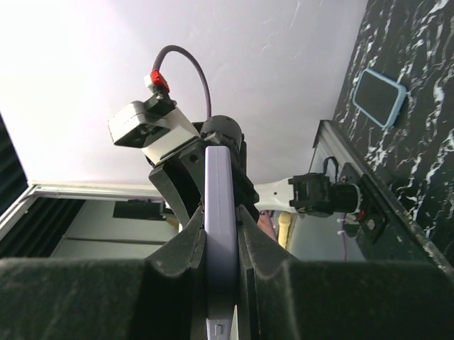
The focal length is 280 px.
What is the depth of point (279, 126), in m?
0.83
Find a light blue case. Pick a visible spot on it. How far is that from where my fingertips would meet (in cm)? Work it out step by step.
Where the fingertips would meet: at (224, 209), depth ≈ 14.9 cm
Light blue case: at (401, 88), depth ≈ 46.1 cm
Ahead = object depth − fingertip depth = 46.1 − 14.9 = 31.2 cm
Right of the fingertips ≈ 29.3 cm
Down from the fingertips ≈ -16.1 cm
Straight-line distance = √(ahead² + right² + down²) = √(31.2² + 29.3² + (-16.1)²) = 45.7 cm
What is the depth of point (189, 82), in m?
0.75
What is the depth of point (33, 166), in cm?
91.5
